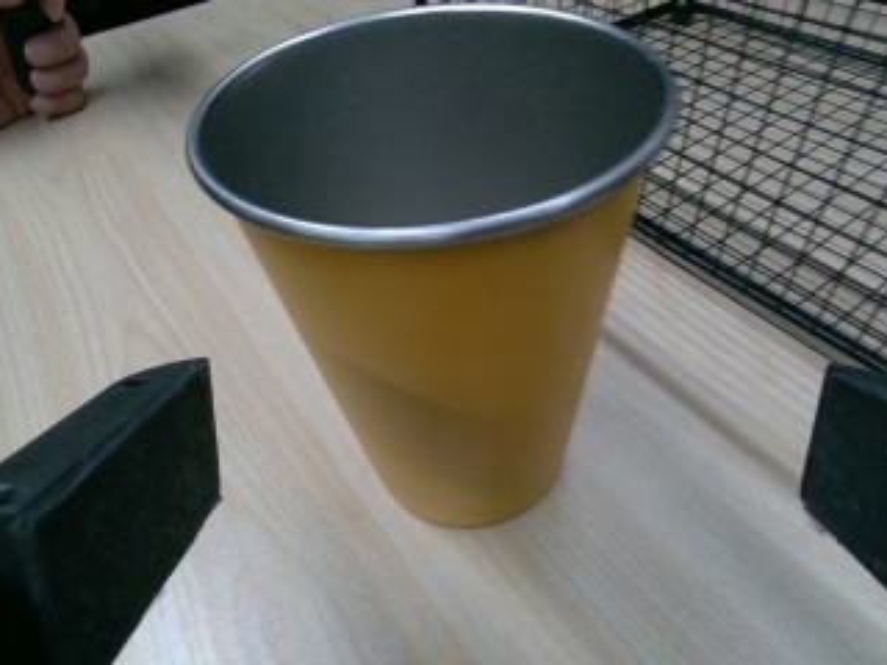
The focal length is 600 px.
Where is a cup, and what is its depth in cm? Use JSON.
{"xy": [453, 264], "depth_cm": 8.5}
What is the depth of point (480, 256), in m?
0.085
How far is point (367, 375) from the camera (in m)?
0.113
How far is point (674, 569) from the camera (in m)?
0.156
